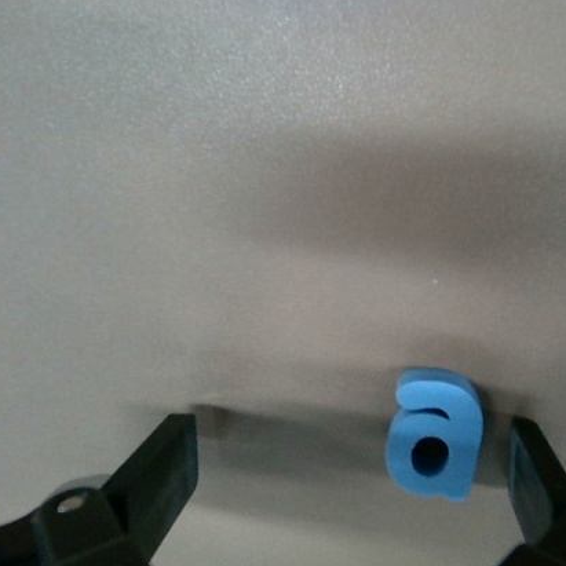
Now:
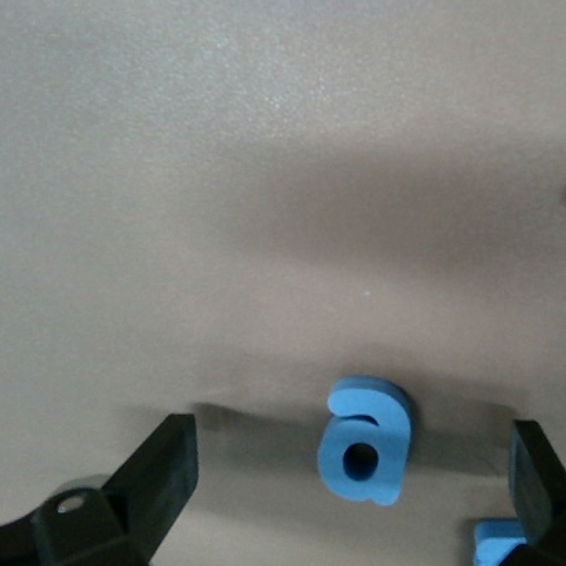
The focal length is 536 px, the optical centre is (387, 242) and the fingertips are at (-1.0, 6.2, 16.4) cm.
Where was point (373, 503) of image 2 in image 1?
[443, 499]
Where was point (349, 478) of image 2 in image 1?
[418, 474]
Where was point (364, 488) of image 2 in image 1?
[433, 484]
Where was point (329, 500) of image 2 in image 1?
[387, 498]
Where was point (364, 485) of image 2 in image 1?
[433, 481]
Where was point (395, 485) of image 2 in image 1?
[466, 480]
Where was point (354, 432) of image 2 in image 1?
[423, 426]
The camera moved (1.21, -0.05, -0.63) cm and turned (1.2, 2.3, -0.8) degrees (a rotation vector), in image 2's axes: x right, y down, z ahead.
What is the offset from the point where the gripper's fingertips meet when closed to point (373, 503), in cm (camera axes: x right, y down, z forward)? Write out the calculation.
Match in image 1: (443, 499)
Lens distortion: small
With the camera's turn undone = (443, 499) rotated by (-1.2, -2.3, 0.8) degrees = (418, 513)
Parallax in x = 418 − 373 = 45 px
Pixels from centre = 418 − 387 = 31 px
Depth = (focal length × move right − pixels from centre × move ahead) ÷ parallax = (536 × 1.21 − 31 × (-0.63)) ÷ 45 = (648.56 − (-19.53)) ÷ 45 = 668.09 ÷ 45 = 14.8 cm
Right of the camera = (x − centre x) × depth ÷ focal length = (373 − 387) × 14.8 ÷ 536 = -0.4 cm
Down from the camera = (y − centre y) × depth ÷ focal length = (503 − 242) × 14.8 ÷ 536 = 7.2 cm
From the fingertips = (right, down, depth) − fingertips = (-0.4, 7.2, 14.8) − (-1.0, 6.2, 16.4) = (0.6, 1.0, -1.6) cm
Between the fingers? yes
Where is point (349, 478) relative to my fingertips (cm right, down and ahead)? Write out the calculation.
Match in image 1: (418, 474)
Lens distortion: small
With the camera's turn undone = (418, 474) rotated by (-1.2, -2.3, 0.8) degrees = (393, 487)
Parallax in x = 393 − 349 = 44 px
Pixels from centre = 393 − 387 = 6 px
Depth = (focal length × move right − pixels from centre × move ahead) ÷ parallax = (536 × 1.21 − 6 × (-0.63)) ÷ 44 = (648.56 − (-3.78)) ÷ 44 = 652.34 ÷ 44 = 14.8 cm
Right of the camera = (x − centre x) × depth ÷ focal length = (349 − 387) × 14.8 ÷ 536 = -1.0 cm
Down from the camera = (y − centre y) × depth ÷ focal length = (478 − 242) × 14.8 ÷ 536 = 6.5 cm
From the fingertips = (right, down, depth) − fingertips = (-1.0, 6.5, 14.8) − (-1.0, 6.2, 16.4) = (0.0, 0.3, -1.6) cm
Between the fingers? yes
